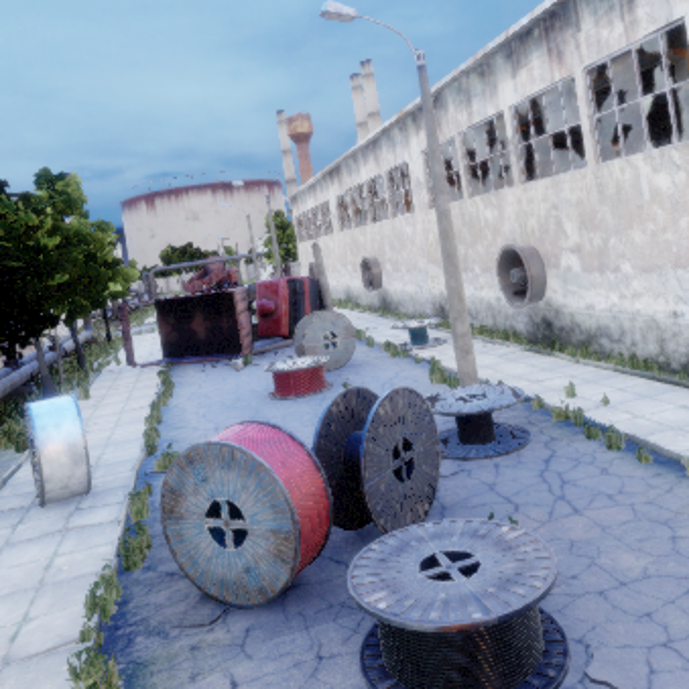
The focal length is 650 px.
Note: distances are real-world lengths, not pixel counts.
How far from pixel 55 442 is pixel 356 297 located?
33224mm

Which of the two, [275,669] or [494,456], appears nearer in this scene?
[275,669]

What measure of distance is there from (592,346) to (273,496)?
13766 millimetres

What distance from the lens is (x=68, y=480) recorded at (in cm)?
1297

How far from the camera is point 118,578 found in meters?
9.92

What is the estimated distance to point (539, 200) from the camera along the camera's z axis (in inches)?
788

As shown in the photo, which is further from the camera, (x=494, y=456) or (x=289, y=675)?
(x=494, y=456)

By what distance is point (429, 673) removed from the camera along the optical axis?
6.37 m

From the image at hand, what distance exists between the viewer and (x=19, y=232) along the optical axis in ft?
43.6

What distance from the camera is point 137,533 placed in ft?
37.1

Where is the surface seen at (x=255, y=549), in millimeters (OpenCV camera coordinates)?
(-1082, 2416, 8298)

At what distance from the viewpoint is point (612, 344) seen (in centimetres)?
1811

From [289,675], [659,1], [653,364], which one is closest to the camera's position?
[289,675]

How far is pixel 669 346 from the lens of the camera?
52.3 feet

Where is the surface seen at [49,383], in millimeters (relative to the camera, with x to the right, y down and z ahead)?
(-10885, 1284, 24418)

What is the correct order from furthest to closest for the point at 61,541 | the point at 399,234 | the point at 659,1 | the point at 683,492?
the point at 399,234, the point at 659,1, the point at 61,541, the point at 683,492

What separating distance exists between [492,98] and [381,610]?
62.9 feet

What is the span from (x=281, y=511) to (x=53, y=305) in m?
18.5

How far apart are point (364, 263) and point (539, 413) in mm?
25862

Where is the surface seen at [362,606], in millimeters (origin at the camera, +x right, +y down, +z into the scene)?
(171, 2387, 6475)

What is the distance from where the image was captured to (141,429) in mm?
18855

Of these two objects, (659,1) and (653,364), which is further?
(653,364)

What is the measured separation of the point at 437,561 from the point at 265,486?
2188 mm
